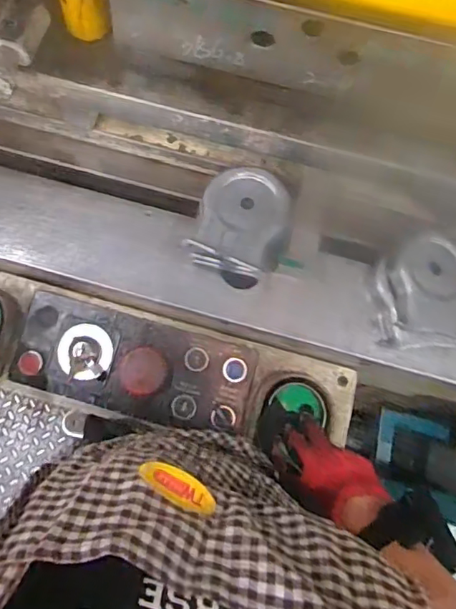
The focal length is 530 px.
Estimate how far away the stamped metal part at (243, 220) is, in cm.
61.7
